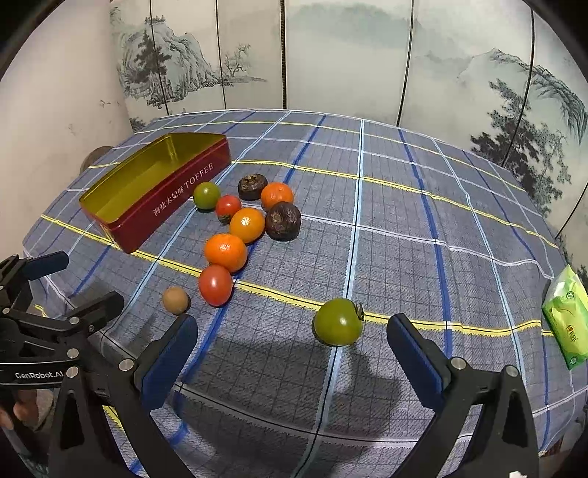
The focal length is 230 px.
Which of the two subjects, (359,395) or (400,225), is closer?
(359,395)

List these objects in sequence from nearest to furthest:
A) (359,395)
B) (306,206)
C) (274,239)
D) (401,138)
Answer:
(359,395)
(274,239)
(306,206)
(401,138)

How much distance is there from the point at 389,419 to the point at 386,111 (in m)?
0.979

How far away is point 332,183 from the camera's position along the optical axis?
31.3 centimetres

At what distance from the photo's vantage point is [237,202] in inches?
9.84

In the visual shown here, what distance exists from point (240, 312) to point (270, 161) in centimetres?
26.2

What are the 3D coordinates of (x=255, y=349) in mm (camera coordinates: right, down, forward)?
(-29, 79, 166)

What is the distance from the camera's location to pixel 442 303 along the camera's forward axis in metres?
0.184

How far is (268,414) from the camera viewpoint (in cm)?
12.9

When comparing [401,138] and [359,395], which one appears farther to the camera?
[401,138]

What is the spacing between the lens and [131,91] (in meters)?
1.055

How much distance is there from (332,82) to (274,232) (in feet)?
2.754

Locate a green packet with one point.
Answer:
(566,316)

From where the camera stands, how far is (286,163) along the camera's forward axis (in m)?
0.350

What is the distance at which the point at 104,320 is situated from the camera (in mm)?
102

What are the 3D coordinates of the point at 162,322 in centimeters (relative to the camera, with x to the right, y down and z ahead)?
(-11.9, 6.7, 17.6)

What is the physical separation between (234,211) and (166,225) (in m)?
0.101

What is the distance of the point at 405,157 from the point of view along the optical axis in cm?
38.4
